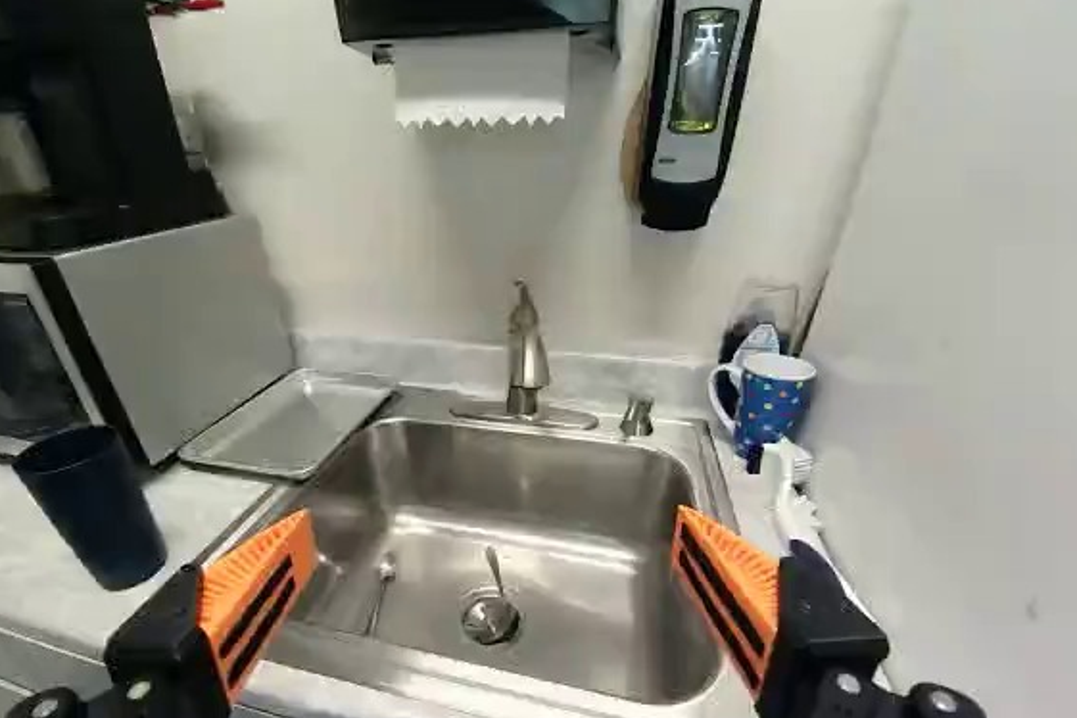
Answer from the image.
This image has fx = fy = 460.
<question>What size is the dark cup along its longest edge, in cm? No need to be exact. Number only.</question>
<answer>18</answer>
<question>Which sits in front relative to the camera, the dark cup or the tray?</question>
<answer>dark cup</answer>
